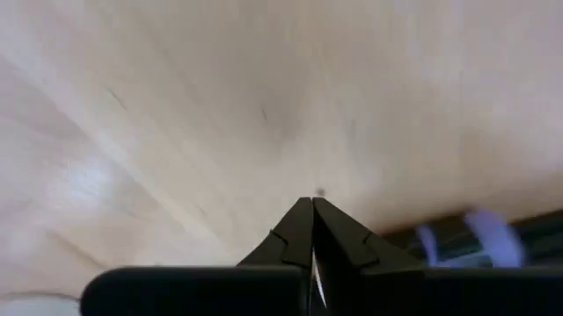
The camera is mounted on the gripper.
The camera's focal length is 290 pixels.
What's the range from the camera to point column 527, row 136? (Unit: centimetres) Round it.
Its depth is about 13 centimetres.
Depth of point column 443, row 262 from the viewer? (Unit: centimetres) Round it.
Point column 443, row 262 sits about 16 centimetres away.
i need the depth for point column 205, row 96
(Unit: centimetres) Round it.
Maybe 11 centimetres.
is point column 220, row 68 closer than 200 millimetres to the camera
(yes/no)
yes
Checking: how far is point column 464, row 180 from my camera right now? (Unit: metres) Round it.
Its depth is about 0.15 metres.
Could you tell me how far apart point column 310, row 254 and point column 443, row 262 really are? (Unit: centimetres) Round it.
Just about 13 centimetres.
